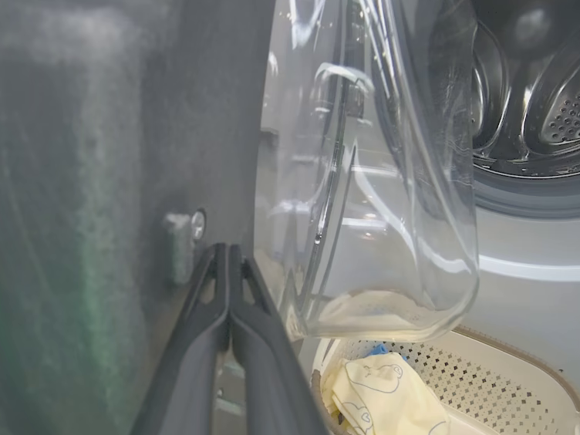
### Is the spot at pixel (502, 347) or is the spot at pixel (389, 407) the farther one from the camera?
spot at pixel (502, 347)

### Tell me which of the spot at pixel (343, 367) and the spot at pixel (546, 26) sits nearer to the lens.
spot at pixel (343, 367)

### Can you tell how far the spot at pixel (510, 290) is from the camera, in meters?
0.528

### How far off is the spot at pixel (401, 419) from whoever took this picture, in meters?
0.452

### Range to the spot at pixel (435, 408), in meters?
0.475

